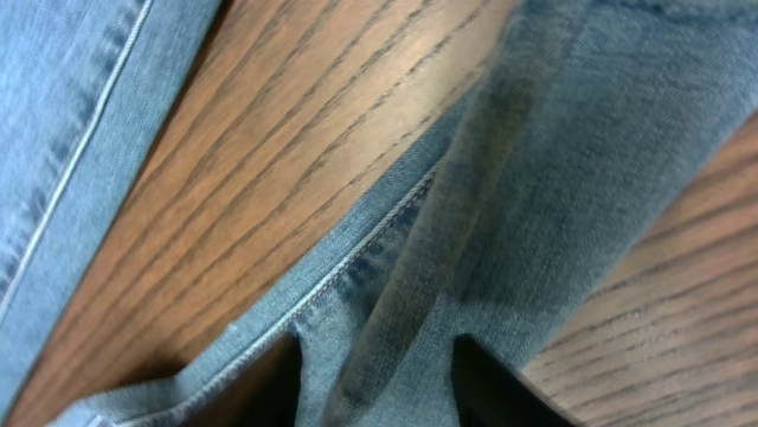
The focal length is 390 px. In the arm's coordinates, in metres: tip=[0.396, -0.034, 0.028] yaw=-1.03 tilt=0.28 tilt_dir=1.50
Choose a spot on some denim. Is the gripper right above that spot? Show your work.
Denim: at (471, 249)
Spot straight below the gripper: (397, 297)
Error right in the image ≈ 0.022 m
Error up in the image ≈ 0.019 m
Image right, in the arm's axes = (cos(yaw), sin(yaw)) = (cos(-1.03), sin(-1.03)) = (0.515, -0.857)
Image up, in the arm's axes = (-sin(yaw), cos(yaw)) = (0.857, 0.515)
Move = error right × image right + error up × image up = 0.022 × (0.515, -0.857) + 0.019 × (0.857, 0.515) = (0.028, -0.009) m
Target = tip + move = (0.396, -0.034) + (0.028, -0.009) = (0.424, -0.043) m
Distance to move = √(0.028² + (-0.009)²) = 0.029 m
Lined up (within 0.02 m)? 0.029 ≥ 0.02, so no
